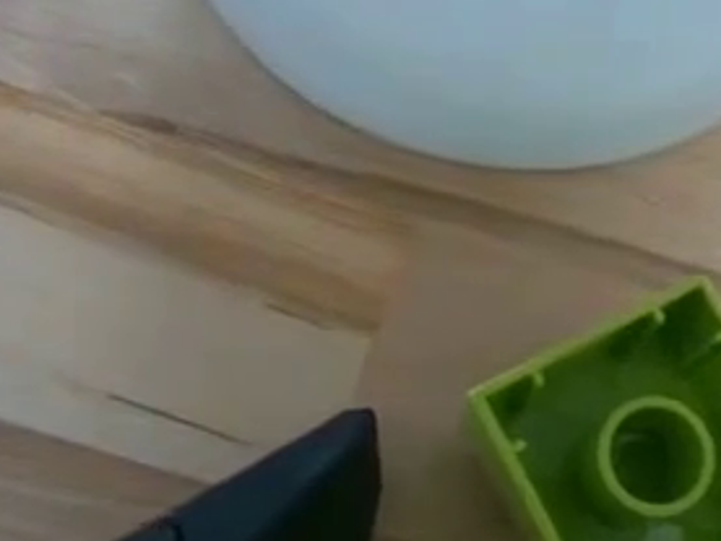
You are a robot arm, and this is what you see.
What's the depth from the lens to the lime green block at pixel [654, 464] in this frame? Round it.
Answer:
about 10 cm
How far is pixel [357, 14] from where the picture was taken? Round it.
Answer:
about 10 cm
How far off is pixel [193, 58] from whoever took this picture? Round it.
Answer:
about 13 cm
